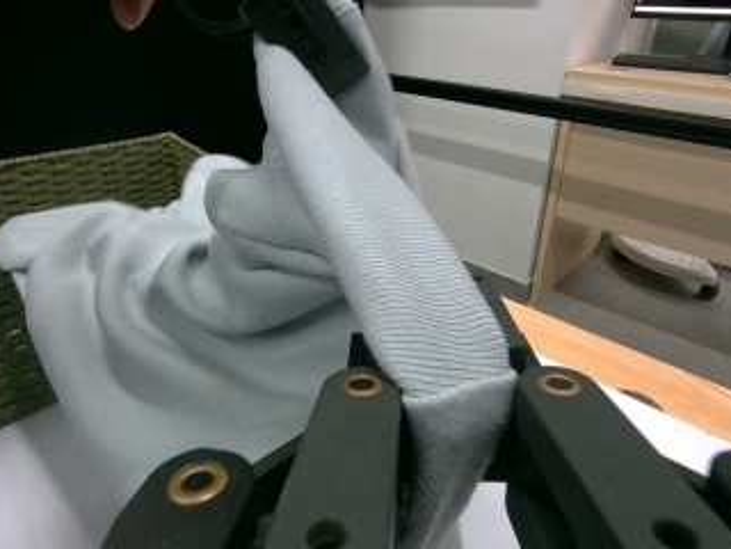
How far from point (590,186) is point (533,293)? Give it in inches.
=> About 15.4 in.
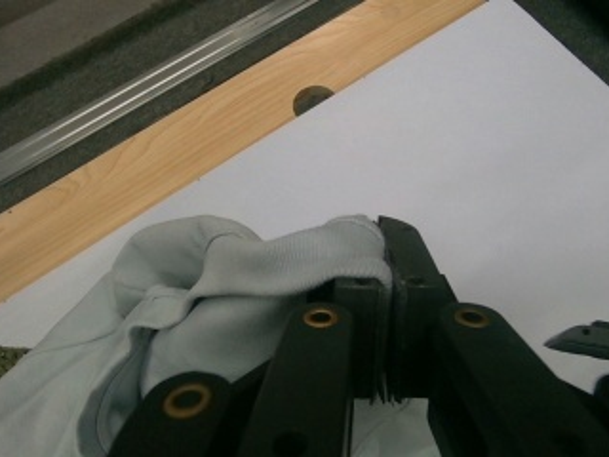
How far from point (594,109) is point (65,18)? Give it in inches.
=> About 57.4 in.
